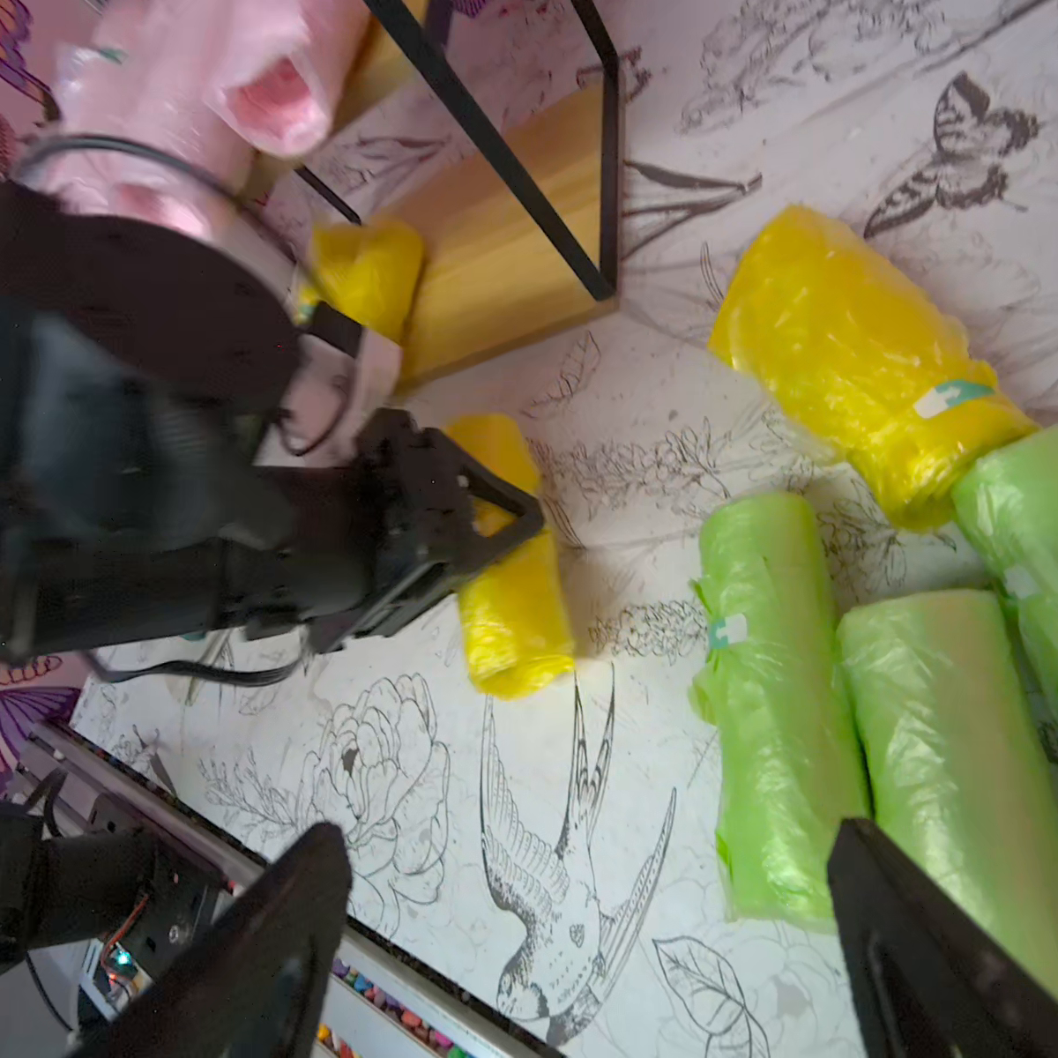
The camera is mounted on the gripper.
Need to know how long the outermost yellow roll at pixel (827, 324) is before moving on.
approx. 13.0 cm
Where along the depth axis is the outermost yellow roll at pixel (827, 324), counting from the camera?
approx. 24.0 cm
